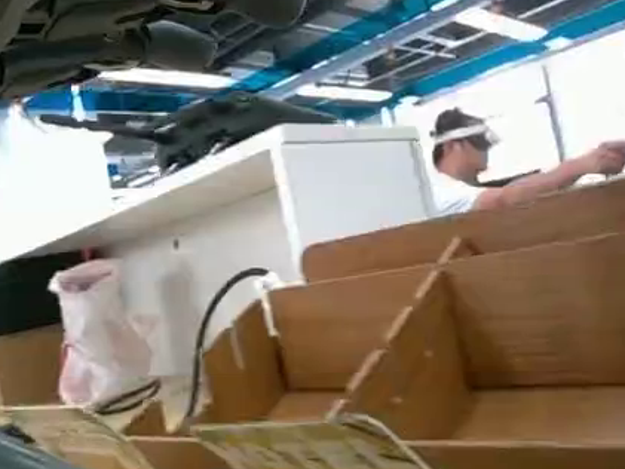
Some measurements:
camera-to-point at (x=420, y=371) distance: 0.219 metres.
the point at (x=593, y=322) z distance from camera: 0.213 metres.
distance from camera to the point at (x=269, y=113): 0.603 metres.
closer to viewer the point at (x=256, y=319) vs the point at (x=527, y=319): The point at (x=527, y=319).
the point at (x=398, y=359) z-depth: 0.212 metres.
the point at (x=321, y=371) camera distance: 0.284 metres.
